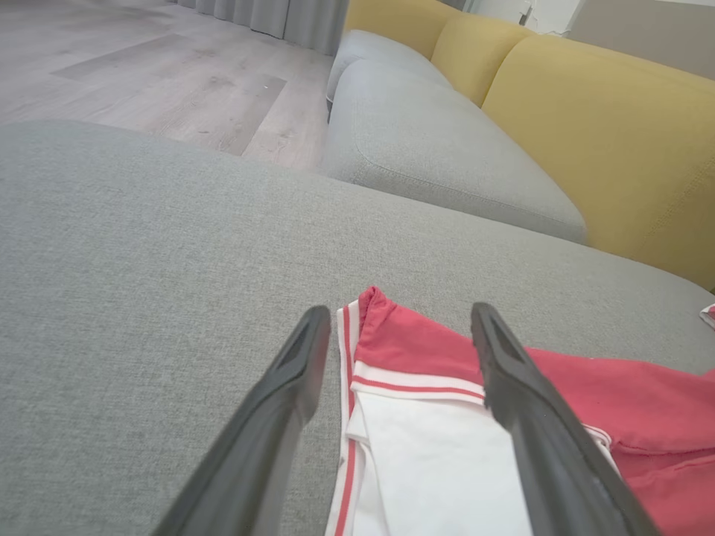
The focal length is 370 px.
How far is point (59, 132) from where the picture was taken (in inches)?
15.17

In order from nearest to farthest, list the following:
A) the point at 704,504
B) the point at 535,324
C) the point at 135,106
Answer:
1. the point at 704,504
2. the point at 535,324
3. the point at 135,106

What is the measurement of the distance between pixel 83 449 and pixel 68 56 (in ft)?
6.56

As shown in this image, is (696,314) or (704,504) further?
(696,314)

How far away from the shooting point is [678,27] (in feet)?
3.34

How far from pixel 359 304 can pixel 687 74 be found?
98.2 cm

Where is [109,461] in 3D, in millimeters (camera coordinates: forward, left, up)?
(162, 108, -85)

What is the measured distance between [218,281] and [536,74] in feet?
4.48

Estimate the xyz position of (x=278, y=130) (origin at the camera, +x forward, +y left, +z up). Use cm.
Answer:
(158.7, 32.5, 57.6)

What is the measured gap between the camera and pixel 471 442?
197mm

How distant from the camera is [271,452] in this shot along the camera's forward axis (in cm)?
6.5

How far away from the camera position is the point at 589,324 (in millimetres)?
325

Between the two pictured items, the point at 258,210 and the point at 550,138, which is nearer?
the point at 258,210

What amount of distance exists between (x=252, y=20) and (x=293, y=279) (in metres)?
3.85

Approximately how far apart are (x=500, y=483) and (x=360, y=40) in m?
2.25

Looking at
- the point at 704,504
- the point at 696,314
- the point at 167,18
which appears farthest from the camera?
the point at 167,18

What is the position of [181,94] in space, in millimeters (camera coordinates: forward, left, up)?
(1593, 724, 719)

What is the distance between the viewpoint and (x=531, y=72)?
1235mm

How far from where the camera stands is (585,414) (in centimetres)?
22.5

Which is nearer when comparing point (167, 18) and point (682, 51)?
point (682, 51)

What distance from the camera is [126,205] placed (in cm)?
29.9

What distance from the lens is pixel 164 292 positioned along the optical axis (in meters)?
0.24

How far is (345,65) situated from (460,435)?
1723mm
